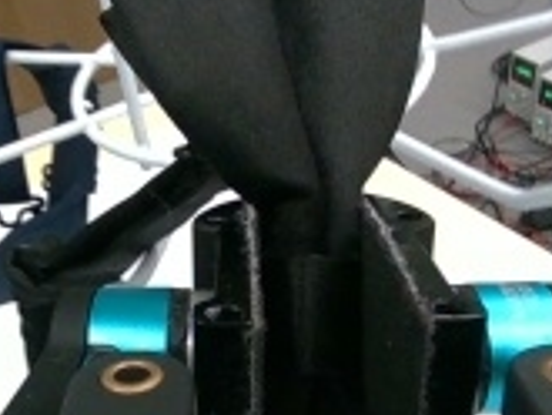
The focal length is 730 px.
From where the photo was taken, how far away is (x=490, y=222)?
19.12 inches

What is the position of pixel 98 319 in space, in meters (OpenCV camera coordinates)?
(-0.021, 0.013, 0.083)

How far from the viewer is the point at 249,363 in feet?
0.245

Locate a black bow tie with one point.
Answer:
(309, 85)

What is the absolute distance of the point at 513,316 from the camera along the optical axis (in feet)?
0.272

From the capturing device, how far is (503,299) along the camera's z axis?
85mm

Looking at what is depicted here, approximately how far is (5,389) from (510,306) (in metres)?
0.349

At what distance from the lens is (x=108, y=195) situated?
20.00 inches

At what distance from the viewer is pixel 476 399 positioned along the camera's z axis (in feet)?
0.255

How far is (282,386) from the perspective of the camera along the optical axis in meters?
0.090

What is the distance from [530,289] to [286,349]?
0.099 ft

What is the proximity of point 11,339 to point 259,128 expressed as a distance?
1.190ft

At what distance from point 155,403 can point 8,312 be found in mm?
395

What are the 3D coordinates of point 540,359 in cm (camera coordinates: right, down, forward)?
(2.5, 1.4, 7.0)

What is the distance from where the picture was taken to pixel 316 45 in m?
0.087
